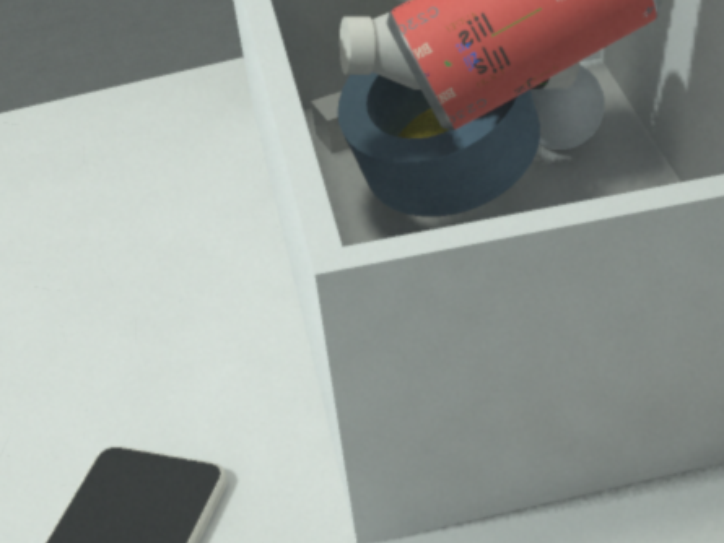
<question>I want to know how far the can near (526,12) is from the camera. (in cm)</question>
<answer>Roughly 58.3 centimeters.</answer>
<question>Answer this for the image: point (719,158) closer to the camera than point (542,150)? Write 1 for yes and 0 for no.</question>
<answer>1</answer>
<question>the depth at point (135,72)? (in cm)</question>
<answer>Roughly 244.9 centimeters.</answer>
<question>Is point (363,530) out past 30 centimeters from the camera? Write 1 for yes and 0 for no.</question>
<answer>1</answer>
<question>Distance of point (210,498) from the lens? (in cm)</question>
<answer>Roughly 60.7 centimeters.</answer>
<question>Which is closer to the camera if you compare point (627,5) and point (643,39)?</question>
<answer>Point (627,5).</answer>
